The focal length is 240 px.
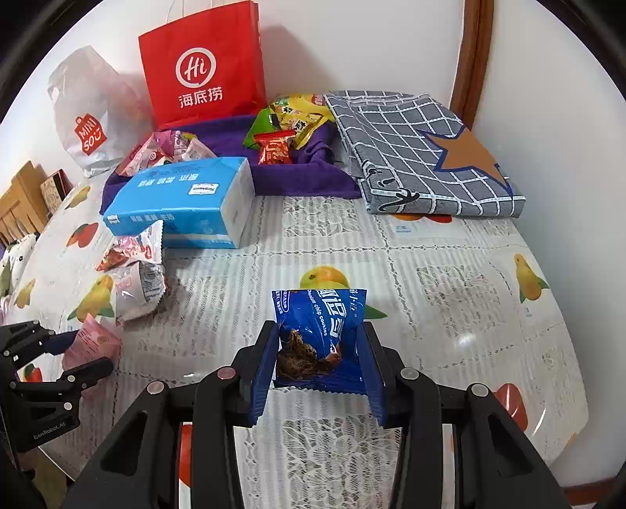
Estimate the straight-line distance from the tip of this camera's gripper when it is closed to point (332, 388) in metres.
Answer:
0.033

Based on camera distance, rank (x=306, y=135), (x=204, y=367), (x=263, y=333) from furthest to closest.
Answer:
(x=306, y=135) > (x=204, y=367) > (x=263, y=333)

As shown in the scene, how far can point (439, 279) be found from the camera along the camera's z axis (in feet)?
0.666

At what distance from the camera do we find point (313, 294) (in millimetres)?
121

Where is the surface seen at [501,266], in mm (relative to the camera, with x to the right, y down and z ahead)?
(206, 0, 214)

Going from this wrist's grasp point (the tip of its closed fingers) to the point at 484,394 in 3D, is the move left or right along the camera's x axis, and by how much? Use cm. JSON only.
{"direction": "right", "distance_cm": 5.5}

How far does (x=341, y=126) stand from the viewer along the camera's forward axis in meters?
0.294

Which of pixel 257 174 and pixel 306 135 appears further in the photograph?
pixel 306 135

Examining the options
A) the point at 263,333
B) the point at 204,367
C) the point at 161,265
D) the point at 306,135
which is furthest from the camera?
the point at 306,135

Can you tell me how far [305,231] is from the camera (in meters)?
0.236

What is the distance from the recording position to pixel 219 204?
0.177 meters

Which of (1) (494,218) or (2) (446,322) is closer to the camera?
(2) (446,322)

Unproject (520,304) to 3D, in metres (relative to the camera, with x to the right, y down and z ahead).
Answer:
(0.211, 0.040, 0.183)

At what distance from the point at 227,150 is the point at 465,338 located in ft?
1.335

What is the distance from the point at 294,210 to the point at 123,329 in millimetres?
211

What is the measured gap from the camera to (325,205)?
259mm

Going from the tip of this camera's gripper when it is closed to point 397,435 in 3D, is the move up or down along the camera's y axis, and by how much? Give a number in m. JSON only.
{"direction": "down", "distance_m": 0.077}

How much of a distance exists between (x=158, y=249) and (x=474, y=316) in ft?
0.937

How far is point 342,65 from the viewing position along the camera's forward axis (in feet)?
1.288

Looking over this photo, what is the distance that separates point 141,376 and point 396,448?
0.642 ft

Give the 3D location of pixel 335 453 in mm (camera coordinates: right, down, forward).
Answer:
(11, 120, 121)

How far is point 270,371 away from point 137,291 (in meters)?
0.158

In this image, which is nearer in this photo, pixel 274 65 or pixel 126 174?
pixel 126 174

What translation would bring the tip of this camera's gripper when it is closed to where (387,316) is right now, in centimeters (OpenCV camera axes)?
(5.3, 0.2, 5.1)

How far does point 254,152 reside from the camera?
1.078ft

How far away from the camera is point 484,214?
25.2 centimetres

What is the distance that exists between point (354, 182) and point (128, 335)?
0.939 ft
